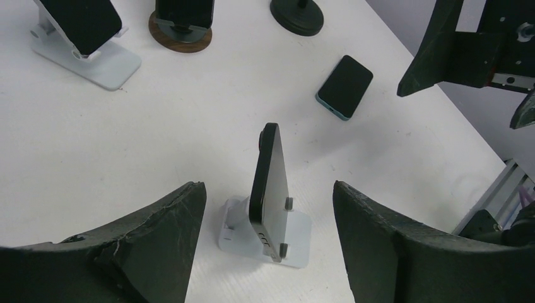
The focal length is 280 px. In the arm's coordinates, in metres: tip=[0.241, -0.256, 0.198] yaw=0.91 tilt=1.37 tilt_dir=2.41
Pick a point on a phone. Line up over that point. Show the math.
Phone: at (339, 96)
Spot straight below the gripper: (264, 191)
Error right in the image ≈ 0.185 m
Error up in the image ≈ 0.246 m
Image right, in the arm's axes = (cos(yaw), sin(yaw)) = (cos(0.91), sin(0.91)) = (0.614, 0.790)
Image up, in the arm's axes = (-sin(yaw), cos(yaw)) = (-0.790, 0.614)
Move = error right × image right + error up × image up = 0.185 × (0.614, 0.790) + 0.246 × (-0.790, 0.614) = (-0.081, 0.297) m
Target = tip + move = (0.241, -0.256) + (-0.081, 0.297) = (0.160, 0.041) m
Length of the move = √((-0.081)² + 0.297²) = 0.308 m
Lined up before the move (within 0.02 m)? 0.308 ≥ 0.02, so no
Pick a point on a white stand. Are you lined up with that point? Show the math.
White stand: at (240, 243)
Spot straight below the gripper: (264, 191)
Error right in the image ≈ 0.032 m (measured parallel to the ground, though from here the point appears left of the landing spot)
Error up in the image ≈ 0.000 m
Image right, in the arm's axes = (cos(yaw), sin(yaw)) = (cos(0.91), sin(0.91)) = (0.614, 0.790)
Image up, in the arm's axes = (-sin(yaw), cos(yaw)) = (-0.790, 0.614)
Move = error right × image right + error up × image up = 0.032 × (0.614, 0.790) + 0.000 × (-0.790, 0.614) = (0.020, 0.025) m
Target = tip + move = (0.241, -0.256) + (0.020, 0.025) = (0.261, -0.231) m
Length of the move = √(0.020² + 0.025²) = 0.032 m
Lined up (within 0.02 m)? 0.032 ≥ 0.02, so no
